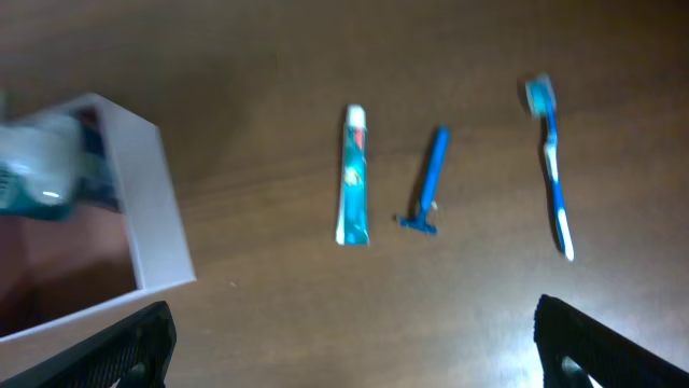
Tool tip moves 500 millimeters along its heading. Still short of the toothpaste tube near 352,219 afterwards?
no
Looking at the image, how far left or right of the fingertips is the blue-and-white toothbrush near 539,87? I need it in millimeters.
That's 212 millimeters right.
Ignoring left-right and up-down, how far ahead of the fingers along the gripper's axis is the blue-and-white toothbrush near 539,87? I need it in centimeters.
Around 31.8 centimeters forward.
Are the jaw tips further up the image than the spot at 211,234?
No.
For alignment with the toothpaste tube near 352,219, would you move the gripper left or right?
Right, as far as I can tell.
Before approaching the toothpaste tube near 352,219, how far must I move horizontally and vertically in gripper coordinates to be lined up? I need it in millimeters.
Move the gripper 10 millimeters right and 108 millimeters down.
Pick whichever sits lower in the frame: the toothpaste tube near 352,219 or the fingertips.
In the frame, the fingertips appear lower than the toothpaste tube near 352,219.
